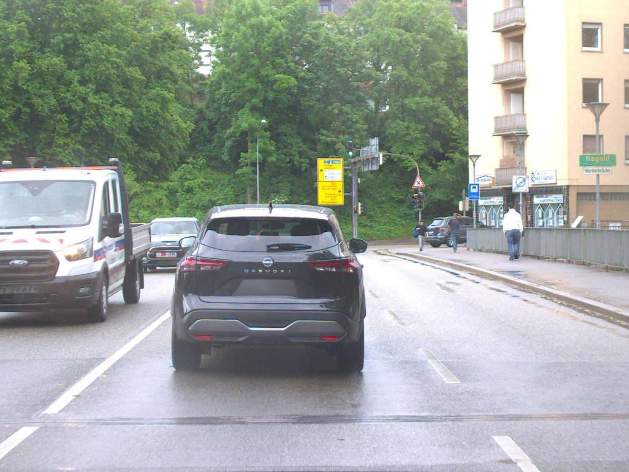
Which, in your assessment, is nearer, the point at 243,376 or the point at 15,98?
the point at 243,376

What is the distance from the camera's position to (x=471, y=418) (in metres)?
10.2

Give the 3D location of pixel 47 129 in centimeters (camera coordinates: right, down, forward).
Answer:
(-1343, -529, 6768)

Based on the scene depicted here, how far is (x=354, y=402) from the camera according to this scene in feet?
37.2

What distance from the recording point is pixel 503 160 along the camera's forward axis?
2997 inches

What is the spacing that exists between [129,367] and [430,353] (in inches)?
138

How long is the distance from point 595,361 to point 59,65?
55.0m

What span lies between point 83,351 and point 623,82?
2291 inches

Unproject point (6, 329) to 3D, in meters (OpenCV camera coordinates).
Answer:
(-4.13, 1.24, 18.05)

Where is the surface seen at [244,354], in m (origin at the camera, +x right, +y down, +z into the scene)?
(-0.62, 1.05, 11.96)

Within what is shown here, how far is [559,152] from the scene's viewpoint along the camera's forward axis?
230ft

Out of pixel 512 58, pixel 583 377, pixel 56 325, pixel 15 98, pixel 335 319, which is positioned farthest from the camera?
pixel 512 58

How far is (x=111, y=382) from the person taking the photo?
12001 mm

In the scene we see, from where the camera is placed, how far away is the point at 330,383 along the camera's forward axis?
1206 centimetres

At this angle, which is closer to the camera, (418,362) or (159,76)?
(418,362)

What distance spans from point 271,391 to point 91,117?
186 ft

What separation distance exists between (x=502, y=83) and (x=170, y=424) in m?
67.9

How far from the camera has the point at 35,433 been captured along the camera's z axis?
30.6 ft

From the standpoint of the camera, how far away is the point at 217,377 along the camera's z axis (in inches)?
466

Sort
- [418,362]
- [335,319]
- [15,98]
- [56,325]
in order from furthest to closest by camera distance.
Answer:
[15,98] > [56,325] > [418,362] > [335,319]

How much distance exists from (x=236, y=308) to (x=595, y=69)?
59.3m

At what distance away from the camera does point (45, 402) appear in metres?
10.8

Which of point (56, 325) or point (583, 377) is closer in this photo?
point (583, 377)
